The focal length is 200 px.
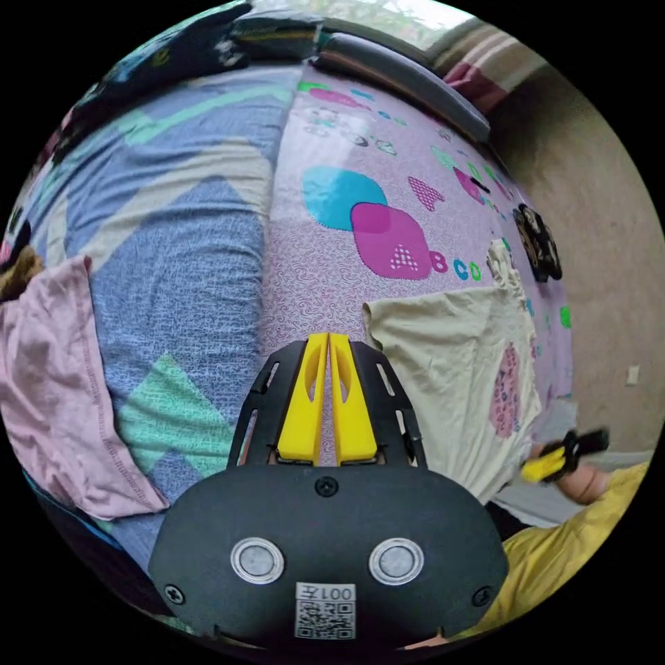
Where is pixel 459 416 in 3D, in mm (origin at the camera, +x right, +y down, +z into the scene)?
(225, 141, 294)

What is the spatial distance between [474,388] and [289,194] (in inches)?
18.08

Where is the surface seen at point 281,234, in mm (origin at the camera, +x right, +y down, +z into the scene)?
(-68, -132, 224)

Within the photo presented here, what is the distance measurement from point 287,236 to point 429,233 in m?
0.27

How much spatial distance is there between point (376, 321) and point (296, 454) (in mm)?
214

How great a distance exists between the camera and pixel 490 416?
33.4 centimetres

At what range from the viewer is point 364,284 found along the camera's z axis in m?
0.26

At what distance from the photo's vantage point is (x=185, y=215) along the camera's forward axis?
0.13 metres

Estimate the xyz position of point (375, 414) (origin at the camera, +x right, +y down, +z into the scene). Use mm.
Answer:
(17, 31, 75)

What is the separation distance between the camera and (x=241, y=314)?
0.496 feet

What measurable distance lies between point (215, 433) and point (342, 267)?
0.23 m

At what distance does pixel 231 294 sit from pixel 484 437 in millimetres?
532

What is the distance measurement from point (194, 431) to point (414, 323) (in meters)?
0.30

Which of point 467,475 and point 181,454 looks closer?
point 181,454

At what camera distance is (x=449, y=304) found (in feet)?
1.00

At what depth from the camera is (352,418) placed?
74 mm

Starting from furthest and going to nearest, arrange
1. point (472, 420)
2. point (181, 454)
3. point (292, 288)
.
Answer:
point (472, 420), point (292, 288), point (181, 454)

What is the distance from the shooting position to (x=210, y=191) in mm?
142

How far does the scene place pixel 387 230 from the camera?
0.924 feet

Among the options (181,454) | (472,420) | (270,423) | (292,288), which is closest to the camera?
(270,423)

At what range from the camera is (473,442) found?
30.9cm

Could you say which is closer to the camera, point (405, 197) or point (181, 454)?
point (181, 454)
